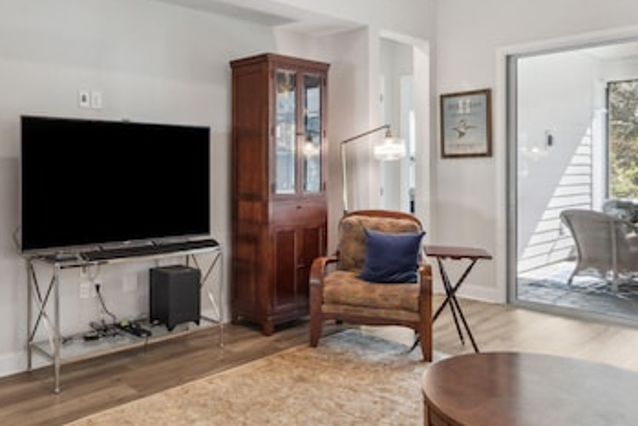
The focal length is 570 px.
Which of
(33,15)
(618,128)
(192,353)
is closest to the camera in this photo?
(33,15)

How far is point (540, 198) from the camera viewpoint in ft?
17.8

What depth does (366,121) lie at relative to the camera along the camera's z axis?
4979 mm

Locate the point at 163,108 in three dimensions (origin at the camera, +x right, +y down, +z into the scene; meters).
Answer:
(-1.13, -0.76, 3.98)

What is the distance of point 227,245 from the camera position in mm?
4513

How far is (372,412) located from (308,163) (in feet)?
6.82

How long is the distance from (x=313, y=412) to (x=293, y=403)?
0.14 meters

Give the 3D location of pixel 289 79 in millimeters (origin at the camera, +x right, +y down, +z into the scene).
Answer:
(-236, -1026, 4349)

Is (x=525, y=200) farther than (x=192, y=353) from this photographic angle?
Yes

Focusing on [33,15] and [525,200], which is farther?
[525,200]

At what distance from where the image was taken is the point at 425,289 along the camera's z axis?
3.71 m

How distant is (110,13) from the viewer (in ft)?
11.8

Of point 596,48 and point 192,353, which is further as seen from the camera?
point 596,48

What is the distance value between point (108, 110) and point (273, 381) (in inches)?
79.5

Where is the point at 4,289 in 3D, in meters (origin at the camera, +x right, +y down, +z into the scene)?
(-1.88, 0.47, 3.20)

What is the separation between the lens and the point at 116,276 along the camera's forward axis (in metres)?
3.77

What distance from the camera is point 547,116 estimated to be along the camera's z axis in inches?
212

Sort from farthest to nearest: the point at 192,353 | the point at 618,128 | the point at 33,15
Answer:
the point at 618,128
the point at 192,353
the point at 33,15

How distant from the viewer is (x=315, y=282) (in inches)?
155

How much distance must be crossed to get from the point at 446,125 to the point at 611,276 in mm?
1852

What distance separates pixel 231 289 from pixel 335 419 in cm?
186

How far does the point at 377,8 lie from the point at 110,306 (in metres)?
3.27

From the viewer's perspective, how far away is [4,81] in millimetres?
3094
